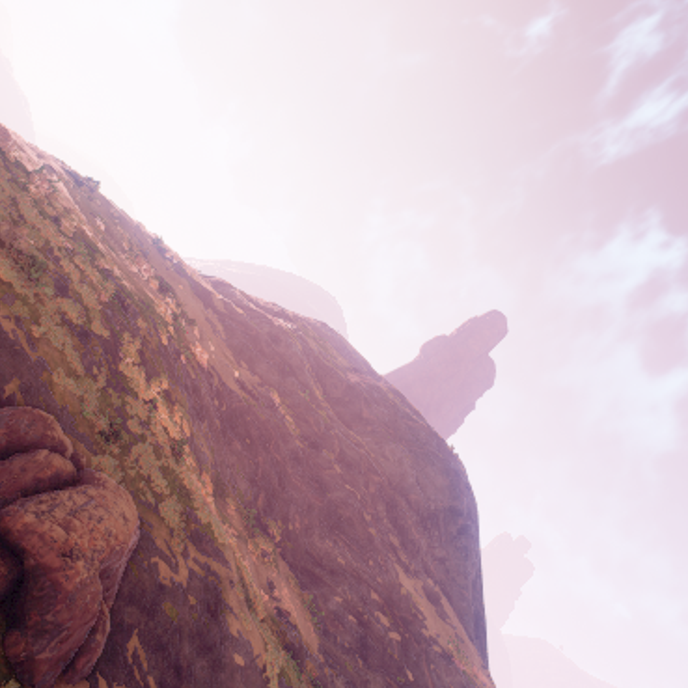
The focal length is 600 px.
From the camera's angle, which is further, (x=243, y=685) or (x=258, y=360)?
(x=258, y=360)

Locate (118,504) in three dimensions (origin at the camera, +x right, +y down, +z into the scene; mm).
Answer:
(-5286, 3669, 14289)

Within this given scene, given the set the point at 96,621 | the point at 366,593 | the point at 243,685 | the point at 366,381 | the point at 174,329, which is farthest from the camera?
the point at 366,381

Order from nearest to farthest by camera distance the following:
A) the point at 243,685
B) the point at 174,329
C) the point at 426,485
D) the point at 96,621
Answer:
the point at 96,621 < the point at 243,685 < the point at 174,329 < the point at 426,485

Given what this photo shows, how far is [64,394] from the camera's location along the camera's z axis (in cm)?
1668

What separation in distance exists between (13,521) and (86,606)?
7.40 ft

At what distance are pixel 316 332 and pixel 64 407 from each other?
4451cm

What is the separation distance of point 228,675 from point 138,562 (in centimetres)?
430

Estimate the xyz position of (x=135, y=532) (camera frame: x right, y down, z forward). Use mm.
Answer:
(-4944, 4362, 14493)

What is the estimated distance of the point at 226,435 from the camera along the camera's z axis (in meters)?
29.6

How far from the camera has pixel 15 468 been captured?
13145 mm

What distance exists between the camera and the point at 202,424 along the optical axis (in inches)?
1075

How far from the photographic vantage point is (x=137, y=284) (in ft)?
87.0

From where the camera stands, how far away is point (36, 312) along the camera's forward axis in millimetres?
17259

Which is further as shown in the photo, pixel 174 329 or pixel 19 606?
pixel 174 329

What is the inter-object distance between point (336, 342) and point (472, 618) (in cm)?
2993

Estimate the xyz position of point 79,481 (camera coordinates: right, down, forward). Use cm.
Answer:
(-628, 319, 1442)

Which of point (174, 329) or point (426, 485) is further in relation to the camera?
point (426, 485)

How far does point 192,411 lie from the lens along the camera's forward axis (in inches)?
1051

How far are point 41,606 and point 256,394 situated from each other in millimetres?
23275

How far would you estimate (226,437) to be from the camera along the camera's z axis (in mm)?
29557

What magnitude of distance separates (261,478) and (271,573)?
224 inches

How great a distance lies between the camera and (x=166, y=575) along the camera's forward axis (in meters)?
17.1
